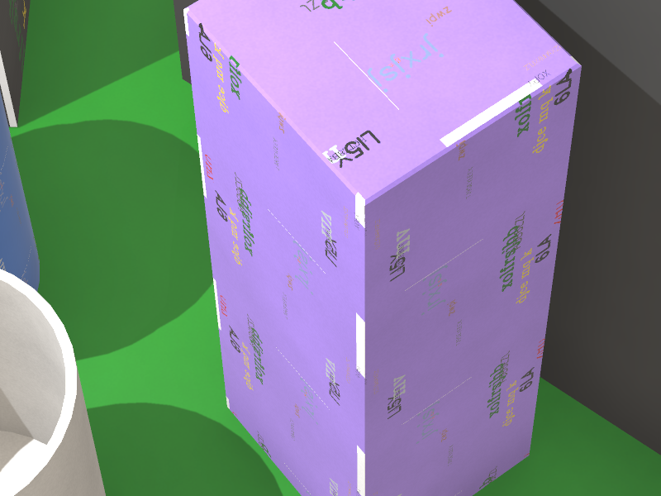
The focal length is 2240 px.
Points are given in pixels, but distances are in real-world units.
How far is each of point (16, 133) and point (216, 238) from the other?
173 mm

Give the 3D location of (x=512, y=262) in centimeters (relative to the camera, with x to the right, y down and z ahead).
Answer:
(4.8, 0.4, 58.9)

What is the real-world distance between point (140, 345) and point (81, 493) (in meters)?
0.11

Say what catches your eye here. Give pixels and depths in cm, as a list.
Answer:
- box (382, 231): 52.7 cm

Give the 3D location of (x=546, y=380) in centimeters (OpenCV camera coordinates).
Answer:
(6.9, 4.3, 72.0)

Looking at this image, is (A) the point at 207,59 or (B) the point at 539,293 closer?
(A) the point at 207,59

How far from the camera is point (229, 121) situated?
0.56m

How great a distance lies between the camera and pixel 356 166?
0.52 m

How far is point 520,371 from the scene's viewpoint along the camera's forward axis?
2.129 feet

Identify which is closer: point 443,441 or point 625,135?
point 625,135

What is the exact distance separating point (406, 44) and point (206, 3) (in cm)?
5.0

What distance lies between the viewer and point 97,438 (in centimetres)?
71.1

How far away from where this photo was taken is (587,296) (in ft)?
2.18

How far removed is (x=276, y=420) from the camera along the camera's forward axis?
675mm

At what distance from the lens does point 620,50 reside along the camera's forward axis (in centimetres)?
56.4

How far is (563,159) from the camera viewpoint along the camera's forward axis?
56.4cm

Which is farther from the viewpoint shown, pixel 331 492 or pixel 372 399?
pixel 331 492

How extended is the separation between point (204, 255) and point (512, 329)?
6.16 inches
